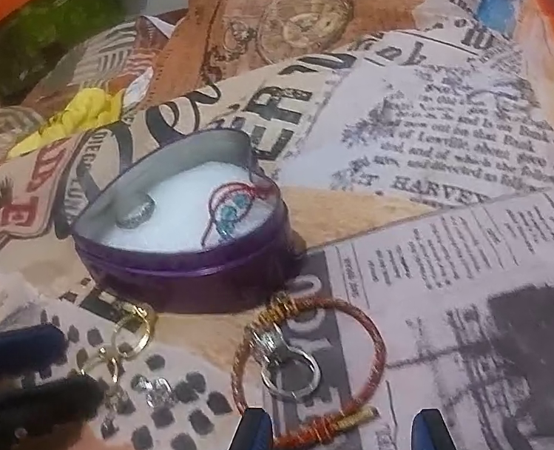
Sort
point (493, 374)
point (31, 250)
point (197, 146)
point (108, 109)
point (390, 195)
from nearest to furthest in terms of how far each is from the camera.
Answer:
point (493, 374)
point (390, 195)
point (197, 146)
point (31, 250)
point (108, 109)

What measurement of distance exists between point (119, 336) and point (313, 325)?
8.6cm

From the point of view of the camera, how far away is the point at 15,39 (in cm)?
135.6

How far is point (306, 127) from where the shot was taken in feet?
0.93

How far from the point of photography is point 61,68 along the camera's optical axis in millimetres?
1116

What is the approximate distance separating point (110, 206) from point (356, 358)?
144 mm

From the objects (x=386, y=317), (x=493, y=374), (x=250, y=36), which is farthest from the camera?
(x=250, y=36)

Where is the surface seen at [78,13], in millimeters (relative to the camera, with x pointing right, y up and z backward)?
(-753, 818, -1476)

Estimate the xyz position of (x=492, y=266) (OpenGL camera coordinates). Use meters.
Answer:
(0.088, -0.015, -0.172)

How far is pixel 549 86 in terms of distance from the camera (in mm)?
258

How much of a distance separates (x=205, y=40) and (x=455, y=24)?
1.146 feet

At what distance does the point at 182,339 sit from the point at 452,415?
0.11m

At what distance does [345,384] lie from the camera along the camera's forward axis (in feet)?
0.49

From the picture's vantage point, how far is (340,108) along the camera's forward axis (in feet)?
0.93

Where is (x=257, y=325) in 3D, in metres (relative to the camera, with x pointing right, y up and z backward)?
(-0.008, -0.040, -0.182)

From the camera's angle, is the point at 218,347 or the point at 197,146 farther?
the point at 197,146

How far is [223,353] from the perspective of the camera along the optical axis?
173 mm

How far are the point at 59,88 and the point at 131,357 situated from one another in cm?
108.5

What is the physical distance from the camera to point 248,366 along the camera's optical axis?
0.17 meters

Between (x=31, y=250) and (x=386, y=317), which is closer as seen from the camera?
(x=386, y=317)

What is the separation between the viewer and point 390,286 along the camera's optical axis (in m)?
0.18

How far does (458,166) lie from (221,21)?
468mm
